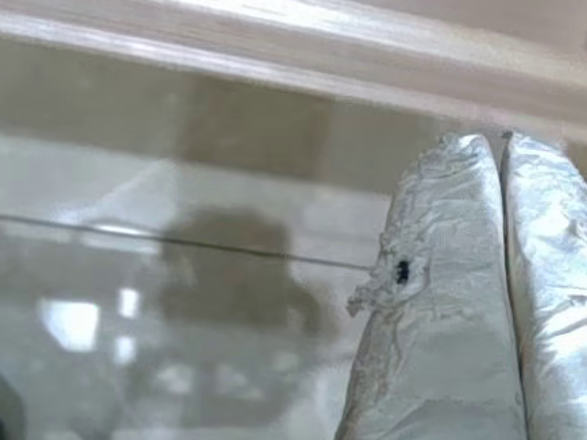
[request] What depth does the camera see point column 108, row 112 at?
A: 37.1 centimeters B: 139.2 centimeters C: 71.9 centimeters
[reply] C: 71.9 centimeters
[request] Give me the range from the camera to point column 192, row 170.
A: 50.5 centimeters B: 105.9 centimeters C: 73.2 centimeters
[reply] C: 73.2 centimeters
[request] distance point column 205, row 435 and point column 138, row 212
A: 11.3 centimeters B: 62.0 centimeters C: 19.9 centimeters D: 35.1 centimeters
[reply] C: 19.9 centimeters
